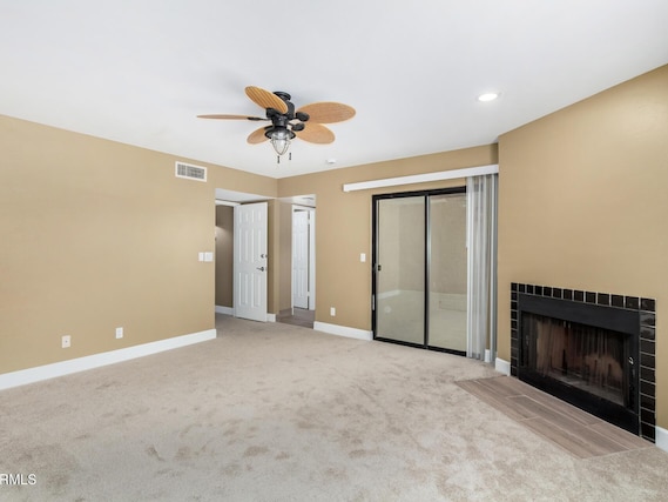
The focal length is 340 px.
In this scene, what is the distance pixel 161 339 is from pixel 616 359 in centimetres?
471

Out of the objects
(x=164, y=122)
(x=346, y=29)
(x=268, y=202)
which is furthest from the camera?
(x=268, y=202)

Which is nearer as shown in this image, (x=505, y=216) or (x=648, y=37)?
(x=648, y=37)

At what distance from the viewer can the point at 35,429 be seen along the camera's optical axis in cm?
243

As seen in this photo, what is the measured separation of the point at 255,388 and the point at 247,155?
289 cm

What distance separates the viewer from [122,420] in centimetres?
257

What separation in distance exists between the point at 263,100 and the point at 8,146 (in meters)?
2.75

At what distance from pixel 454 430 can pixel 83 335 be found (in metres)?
3.77

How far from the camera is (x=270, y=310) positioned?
6.06 meters

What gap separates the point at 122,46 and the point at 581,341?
402 centimetres

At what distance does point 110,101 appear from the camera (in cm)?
284

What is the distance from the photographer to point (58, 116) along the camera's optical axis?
10.4 feet

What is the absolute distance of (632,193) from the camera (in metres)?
2.52

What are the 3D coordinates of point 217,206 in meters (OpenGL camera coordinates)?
(-2.32, 0.89, -6.78)

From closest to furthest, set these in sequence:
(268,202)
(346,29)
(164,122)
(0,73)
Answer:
(346,29) → (0,73) → (164,122) → (268,202)

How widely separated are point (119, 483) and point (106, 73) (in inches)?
103

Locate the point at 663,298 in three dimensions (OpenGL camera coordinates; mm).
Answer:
(2227, -317, -2353)

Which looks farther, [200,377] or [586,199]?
[200,377]

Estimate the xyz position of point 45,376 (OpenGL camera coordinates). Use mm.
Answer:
(-2865, -1245, -3350)

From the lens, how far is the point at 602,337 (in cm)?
276

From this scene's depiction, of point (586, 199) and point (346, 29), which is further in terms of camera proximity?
point (586, 199)

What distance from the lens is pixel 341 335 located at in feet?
17.2

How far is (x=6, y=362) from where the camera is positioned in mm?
3136
